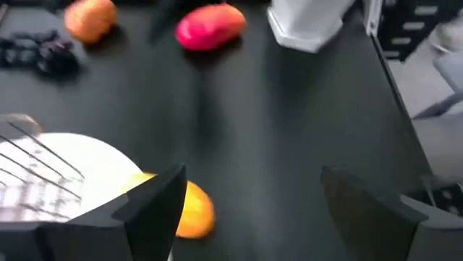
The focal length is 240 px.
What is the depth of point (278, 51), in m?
0.42
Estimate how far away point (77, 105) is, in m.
0.37
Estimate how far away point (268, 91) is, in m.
0.38
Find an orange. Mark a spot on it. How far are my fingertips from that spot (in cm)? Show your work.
Where the fingertips would meet: at (255, 173), depth: about 11.0 cm
Orange: at (198, 217), depth: about 26.0 cm
Forward = object depth - fingertip depth = 26.0 - 11.0 = 15.0 cm
Right of the fingertips: about -4.9 cm
Down from the fingertips: about 7.4 cm
Straight-line distance = sqrt(forward^2 + right^2 + down^2) = sqrt(15.0^2 + (-4.9)^2 + 7.4^2) = 17.4 cm
